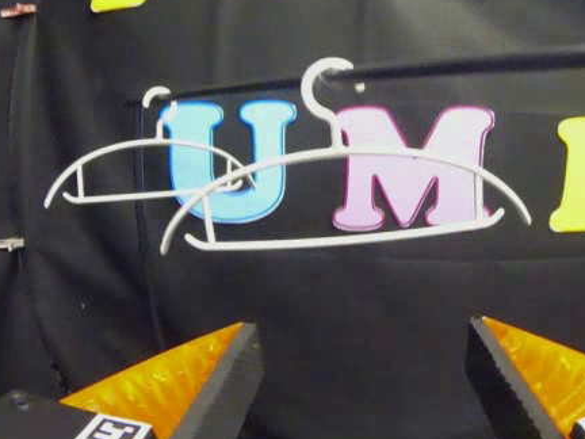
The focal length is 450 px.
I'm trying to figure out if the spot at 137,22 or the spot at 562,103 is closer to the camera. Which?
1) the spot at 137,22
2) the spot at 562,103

2)

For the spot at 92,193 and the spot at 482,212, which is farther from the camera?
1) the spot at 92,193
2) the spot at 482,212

1)

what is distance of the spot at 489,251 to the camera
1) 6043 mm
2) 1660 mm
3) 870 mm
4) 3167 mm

3)

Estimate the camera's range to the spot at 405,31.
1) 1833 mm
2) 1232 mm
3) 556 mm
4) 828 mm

4)

